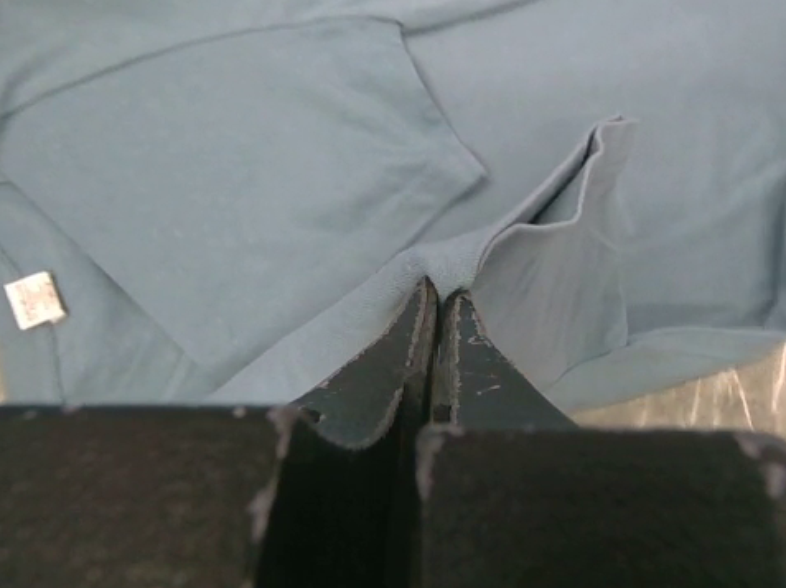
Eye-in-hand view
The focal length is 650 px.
A gripper closing on the small white tag at <33, 295> needs an opening of about 0.9 inches.
The small white tag at <33, 295> lies at roughly 12.8 inches from the camera.
The estimated distance from the cloth at <603, 79> to the small white tag at <33, 295> is 13.4 inches.
